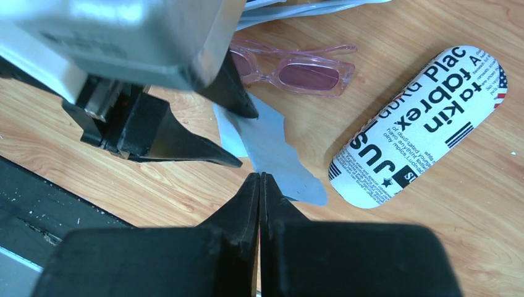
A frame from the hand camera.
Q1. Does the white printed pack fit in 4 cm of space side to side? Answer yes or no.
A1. No

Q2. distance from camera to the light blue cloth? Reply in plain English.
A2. I'd say 18.9 cm.

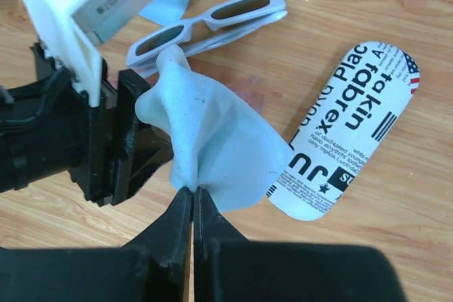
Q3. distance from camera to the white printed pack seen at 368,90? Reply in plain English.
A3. I'd say 22.3 cm.

